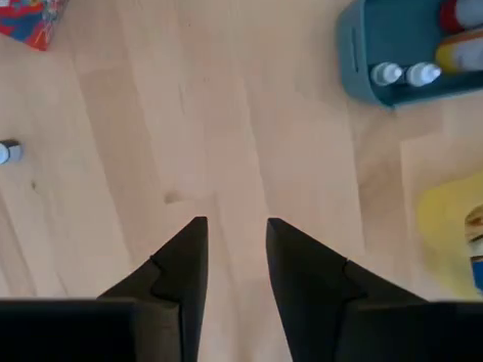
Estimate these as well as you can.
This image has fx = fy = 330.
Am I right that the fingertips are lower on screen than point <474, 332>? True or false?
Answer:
False.
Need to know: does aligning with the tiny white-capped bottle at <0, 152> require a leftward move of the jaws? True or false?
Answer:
True.
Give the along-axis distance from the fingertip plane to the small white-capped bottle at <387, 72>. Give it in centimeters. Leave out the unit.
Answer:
18
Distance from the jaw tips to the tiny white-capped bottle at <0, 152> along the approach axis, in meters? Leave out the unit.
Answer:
0.15
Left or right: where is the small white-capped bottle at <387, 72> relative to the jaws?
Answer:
right
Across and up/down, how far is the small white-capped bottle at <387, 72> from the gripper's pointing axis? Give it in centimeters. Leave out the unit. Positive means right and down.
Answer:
(13, -4)
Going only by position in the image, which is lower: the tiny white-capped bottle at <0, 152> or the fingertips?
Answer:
The fingertips.
